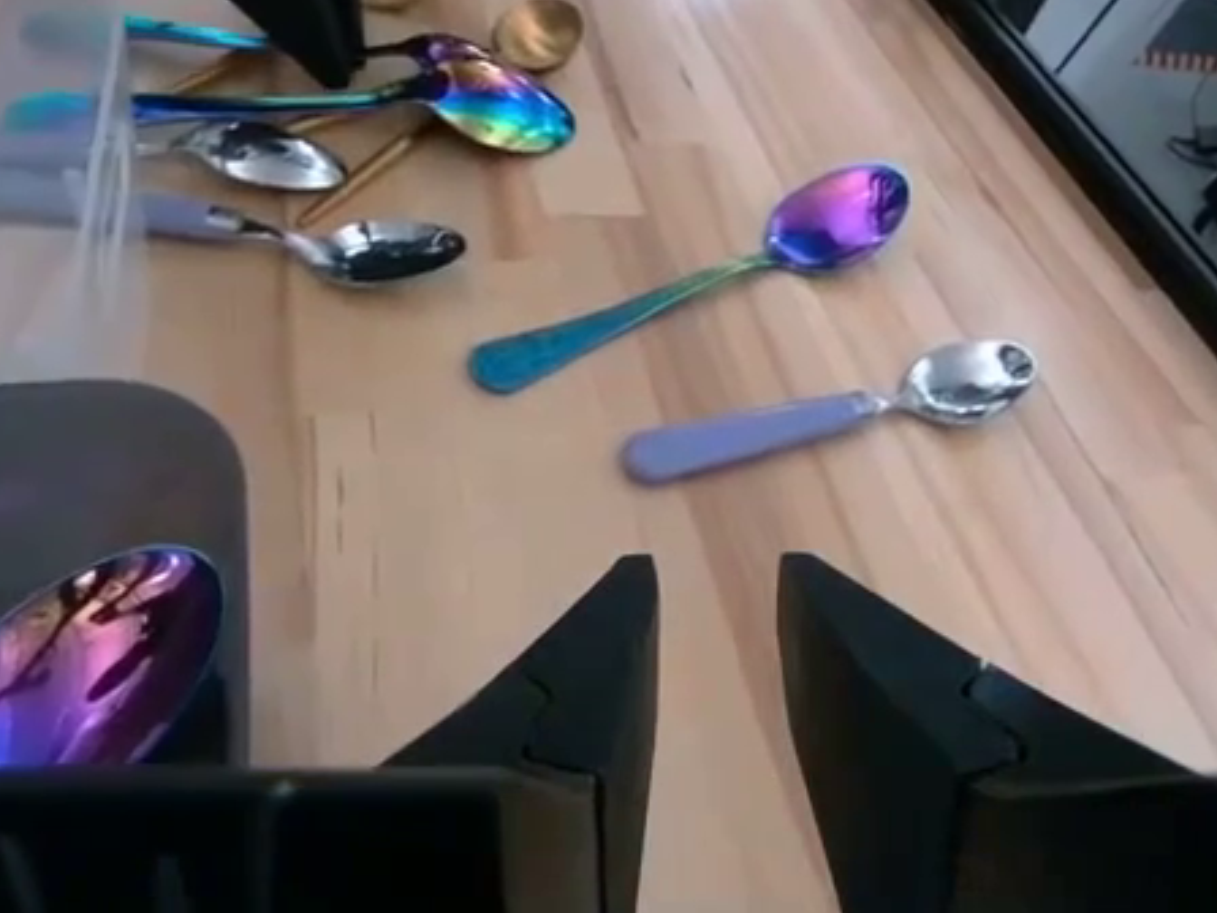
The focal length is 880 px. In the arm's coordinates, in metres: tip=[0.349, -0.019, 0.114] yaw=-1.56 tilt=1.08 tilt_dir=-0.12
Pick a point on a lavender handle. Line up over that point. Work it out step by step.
Lavender handle: pixel (672, 452)
Where the gripper would land: (563, 856)
Error right in the picture ≈ 0.026 m
Error up in the picture ≈ 0.117 m
Picture right, in the arm's axes = (cos(yaw), sin(yaw)) = (cos(-1.56), sin(-1.56)) = (0.011, -1.000)
Picture up, in the arm's axes = (-sin(yaw), cos(yaw)) = (1.000, 0.011)
Move = error right · picture right + error up · picture up = 0.026 · (0.011, -1.000) + 0.117 · (1.000, 0.011) = (0.117, -0.025) m
Goal = tip + move = (0.349, -0.019) + (0.117, -0.025) = (0.466, -0.044) m
Distance to move = √(0.117² + (-0.025)²) = 0.120 m
Lined up before the move (within 0.02 m)? 0.120 ≥ 0.02, so no
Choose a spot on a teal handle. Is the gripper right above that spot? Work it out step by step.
Teal handle: pixel (528, 357)
Where the gripper would land: (563, 856)
Error right in the picture ≈ -0.021 m
Error up in the picture ≈ 0.148 m
Picture right, in the arm's axes = (cos(yaw), sin(yaw)) = (cos(-1.56), sin(-1.56)) = (0.011, -1.000)
Picture up, in the arm's axes = (-sin(yaw), cos(yaw)) = (1.000, 0.011)
Move = error right · picture right + error up · picture up = -0.021 · (0.011, -1.000) + 0.148 · (1.000, 0.011) = (0.148, 0.023) m
Goal = tip + move = (0.349, -0.019) + (0.148, 0.023) = (0.497, 0.004) m
Distance to move = √(0.148² + 0.023²) = 0.150 m
Lined up (within 0.02 m)? 0.150 ≥ 0.02, so no
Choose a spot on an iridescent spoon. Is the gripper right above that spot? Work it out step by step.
Iridescent spoon: pixel (835, 221)
Where the gripper would land: (563, 856)
Error right in the picture ≈ 0.089 m
Error up in the picture ≈ 0.230 m
Picture right, in the arm's axes = (cos(yaw), sin(yaw)) = (cos(-1.56), sin(-1.56)) = (0.011, -1.000)
Picture up, in the arm's axes = (-sin(yaw), cos(yaw)) = (1.000, 0.011)
Move = error right · picture right + error up · picture up = 0.089 · (0.011, -1.000) + 0.230 · (1.000, 0.011) = (0.231, -0.086) m
Goal = tip + move = (0.349, -0.019) + (0.231, -0.086) = (0.580, -0.105) m
Distance to move = √(0.231² + (-0.086)²) = 0.246 m
Lined up (within 0.02 m)? 0.246 ≥ 0.02, so no
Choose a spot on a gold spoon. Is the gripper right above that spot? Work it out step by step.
Gold spoon: pixel (539, 25)
Where the gripper would land: (563, 856)
Error right in the picture ≈ -0.035 m
Error up in the picture ≈ 0.330 m
Picture right, in the arm's axes = (cos(yaw), sin(yaw)) = (cos(-1.56), sin(-1.56)) = (0.011, -1.000)
Picture up, in the arm's axes = (-sin(yaw), cos(yaw)) = (1.000, 0.011)
Move = error right · picture right + error up · picture up = -0.035 · (0.011, -1.000) + 0.330 · (1.000, 0.011) = (0.330, 0.039) m
Goal = tip + move = (0.349, -0.019) + (0.330, 0.039) = (0.679, 0.020) m
Distance to move = √(0.330² + 0.039²) = 0.332 m
Lined up (within 0.02 m)? 0.332 ≥ 0.02, so no
